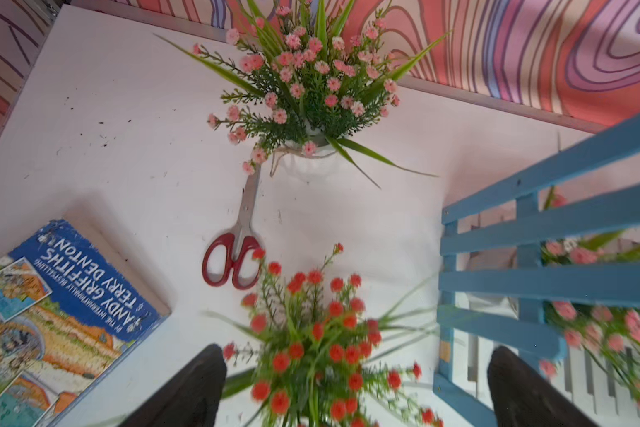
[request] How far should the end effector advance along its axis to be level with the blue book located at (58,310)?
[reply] 123 millimetres.
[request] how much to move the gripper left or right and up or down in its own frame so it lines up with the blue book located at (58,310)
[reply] 270 millimetres left, 108 millimetres down.
